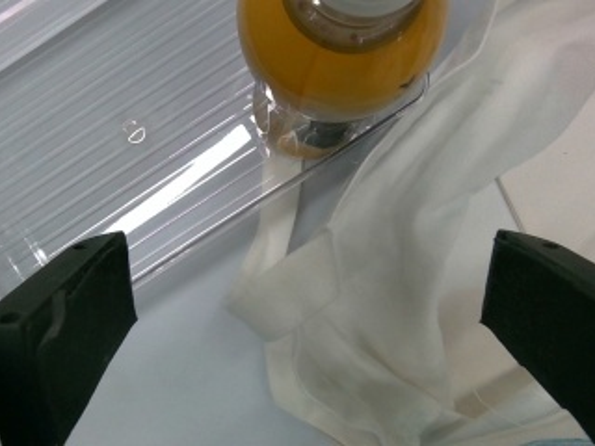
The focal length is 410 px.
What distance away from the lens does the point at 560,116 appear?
19.6 centimetres

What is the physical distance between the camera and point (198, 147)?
238 millimetres

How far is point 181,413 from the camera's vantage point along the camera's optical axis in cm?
24.6

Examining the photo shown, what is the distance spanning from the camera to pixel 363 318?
21.7 centimetres

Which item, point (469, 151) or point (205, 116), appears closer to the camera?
point (469, 151)

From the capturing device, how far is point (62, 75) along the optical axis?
0.230 m

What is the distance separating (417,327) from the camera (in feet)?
0.634

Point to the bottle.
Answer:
[339, 56]

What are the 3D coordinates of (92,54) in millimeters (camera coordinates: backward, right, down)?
(-231, -122, -100)

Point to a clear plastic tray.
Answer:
[97,157]

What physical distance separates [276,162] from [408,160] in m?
0.075

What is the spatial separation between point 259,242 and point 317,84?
5.54 inches

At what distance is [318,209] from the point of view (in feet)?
0.803

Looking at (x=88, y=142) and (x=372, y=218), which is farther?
(x=88, y=142)

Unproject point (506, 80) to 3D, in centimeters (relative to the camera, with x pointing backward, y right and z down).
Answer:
(-18.2, 9.1, -6.2)

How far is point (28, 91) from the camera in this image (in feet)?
0.752

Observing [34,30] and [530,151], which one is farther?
[34,30]

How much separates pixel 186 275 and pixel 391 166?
0.135 metres

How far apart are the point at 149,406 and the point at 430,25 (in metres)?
0.250
